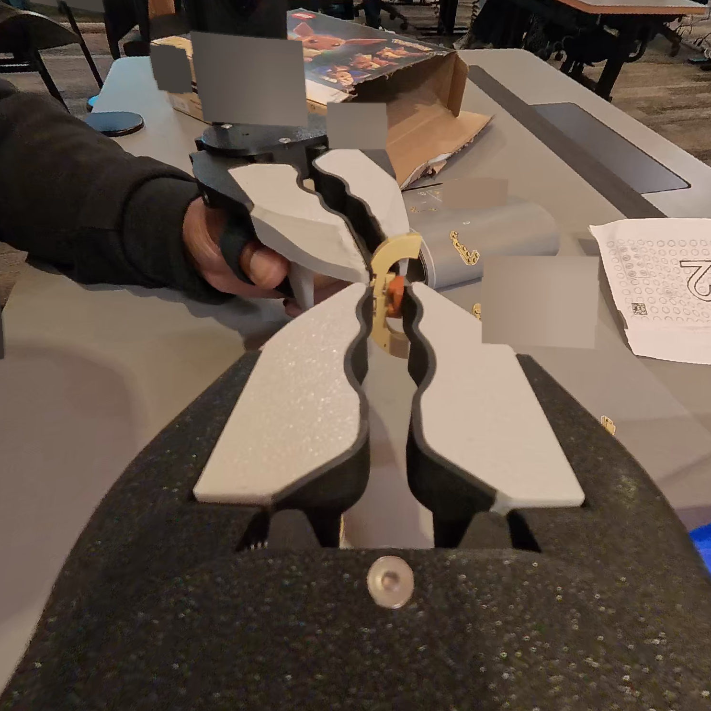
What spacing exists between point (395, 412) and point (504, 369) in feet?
0.551

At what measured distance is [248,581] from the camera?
54mm

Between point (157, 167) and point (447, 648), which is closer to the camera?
point (447, 648)

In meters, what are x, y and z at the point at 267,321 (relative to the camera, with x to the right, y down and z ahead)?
(-0.064, -0.028, 0.296)

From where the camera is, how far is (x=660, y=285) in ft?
0.980

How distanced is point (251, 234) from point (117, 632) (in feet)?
0.496

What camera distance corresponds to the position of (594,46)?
2.004 meters

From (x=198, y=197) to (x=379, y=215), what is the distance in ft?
0.563

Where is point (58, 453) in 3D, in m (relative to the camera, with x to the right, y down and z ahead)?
(-0.167, 0.053, 0.243)

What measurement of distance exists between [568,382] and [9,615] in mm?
322

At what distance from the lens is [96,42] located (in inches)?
116.99

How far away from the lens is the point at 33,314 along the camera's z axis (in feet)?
0.991

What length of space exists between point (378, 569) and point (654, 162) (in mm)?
615

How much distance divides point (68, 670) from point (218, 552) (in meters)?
0.018

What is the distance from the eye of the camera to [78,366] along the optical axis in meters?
0.276

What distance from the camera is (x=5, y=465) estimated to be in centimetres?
24.0

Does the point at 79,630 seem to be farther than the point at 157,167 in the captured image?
No

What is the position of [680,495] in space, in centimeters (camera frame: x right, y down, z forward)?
(19.1, 8.1, 21.9)

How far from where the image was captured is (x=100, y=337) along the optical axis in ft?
0.949

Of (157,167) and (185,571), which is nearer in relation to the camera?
(185,571)

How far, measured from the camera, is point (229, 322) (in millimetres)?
297
